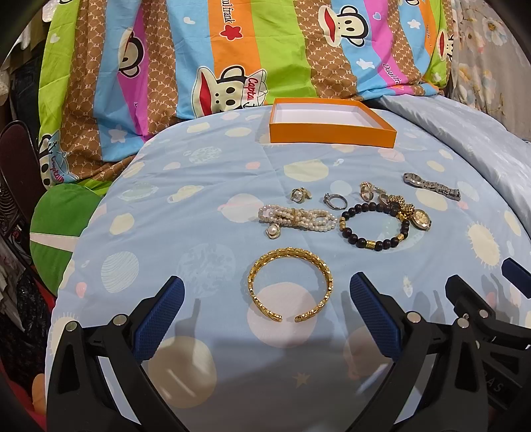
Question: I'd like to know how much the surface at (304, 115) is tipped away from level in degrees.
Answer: Around 2 deg

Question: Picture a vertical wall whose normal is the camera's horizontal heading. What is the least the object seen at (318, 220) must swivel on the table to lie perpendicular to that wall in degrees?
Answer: Around 76 deg

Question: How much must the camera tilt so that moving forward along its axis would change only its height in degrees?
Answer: Around 45 deg

